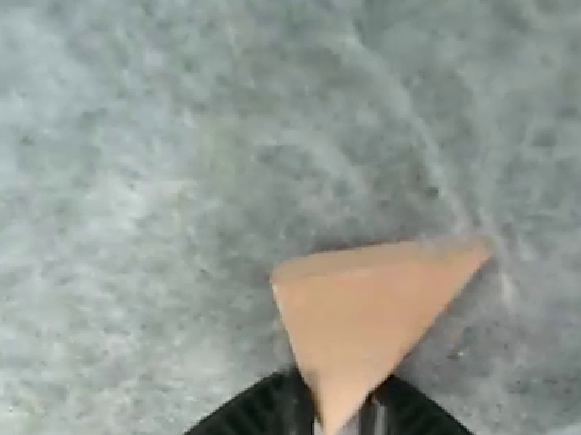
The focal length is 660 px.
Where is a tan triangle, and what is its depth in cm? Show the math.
Position in the image: (364, 313)
Opposite edges: (308, 255), (412, 346)
Size in the image = √((412 − 308)² + (346 − 255)²) = 138 px
Real size ≈ 2.3 cm
Distance from the camera = focal length × real size / size in the image = 660 × 2.3 / 138 = 11.0 cm
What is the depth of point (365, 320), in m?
0.11
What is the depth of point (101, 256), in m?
0.11
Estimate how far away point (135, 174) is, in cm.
10.6
